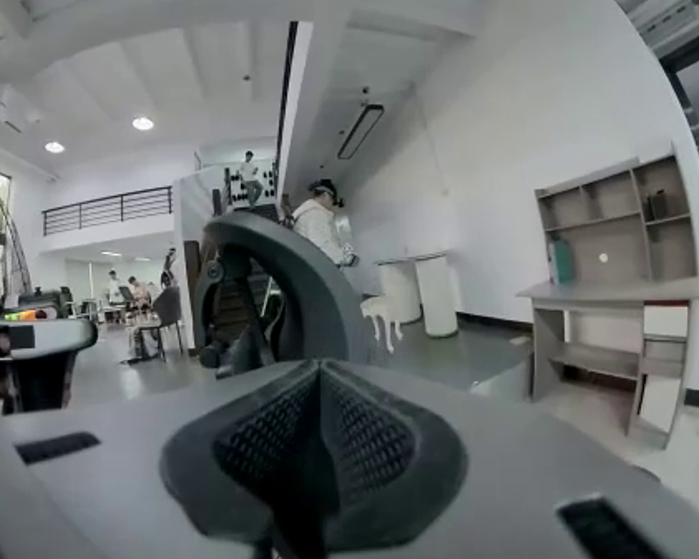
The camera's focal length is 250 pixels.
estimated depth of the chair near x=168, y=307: 7.3 feet
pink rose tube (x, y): not found
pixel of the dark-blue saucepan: can't see any dark-blue saucepan
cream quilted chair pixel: not found
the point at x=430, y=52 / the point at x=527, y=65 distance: 3.2 feet
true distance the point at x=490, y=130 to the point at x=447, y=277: 4.2 feet
